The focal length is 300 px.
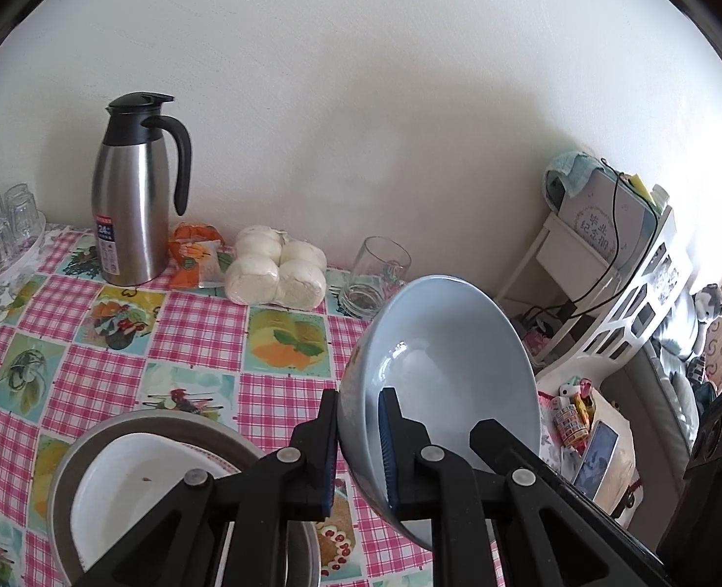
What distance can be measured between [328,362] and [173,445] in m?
0.265

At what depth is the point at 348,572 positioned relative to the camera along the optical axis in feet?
0.637

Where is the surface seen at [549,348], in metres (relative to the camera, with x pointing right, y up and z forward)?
(0.405, -0.109, 0.547)

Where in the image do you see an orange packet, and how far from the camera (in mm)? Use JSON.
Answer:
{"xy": [195, 258], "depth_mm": 388}

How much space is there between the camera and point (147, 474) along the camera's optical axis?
0.459ft

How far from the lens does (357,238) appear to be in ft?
1.921

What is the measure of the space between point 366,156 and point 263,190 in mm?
187

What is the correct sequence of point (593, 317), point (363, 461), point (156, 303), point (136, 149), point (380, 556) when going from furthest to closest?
point (593, 317), point (156, 303), point (136, 149), point (380, 556), point (363, 461)

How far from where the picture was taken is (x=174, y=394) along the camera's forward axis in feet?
0.894

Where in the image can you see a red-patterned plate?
[219, 461]

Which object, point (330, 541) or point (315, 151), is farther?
point (315, 151)

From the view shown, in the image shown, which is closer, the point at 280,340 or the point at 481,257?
the point at 280,340

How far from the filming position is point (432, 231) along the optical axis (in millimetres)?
604

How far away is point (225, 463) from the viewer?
0.198 metres

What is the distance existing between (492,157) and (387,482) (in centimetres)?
60.2

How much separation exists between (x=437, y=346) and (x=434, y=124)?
1.505 feet

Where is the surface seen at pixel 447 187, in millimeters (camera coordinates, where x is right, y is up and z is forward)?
(167, 209, 544)

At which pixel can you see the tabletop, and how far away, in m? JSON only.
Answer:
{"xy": [200, 326], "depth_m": 0.354}

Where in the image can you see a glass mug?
(376, 277)

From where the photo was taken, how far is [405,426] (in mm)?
89

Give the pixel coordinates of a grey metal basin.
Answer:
(62, 478)

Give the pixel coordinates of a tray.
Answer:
(24,257)

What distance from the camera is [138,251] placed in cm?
33.8
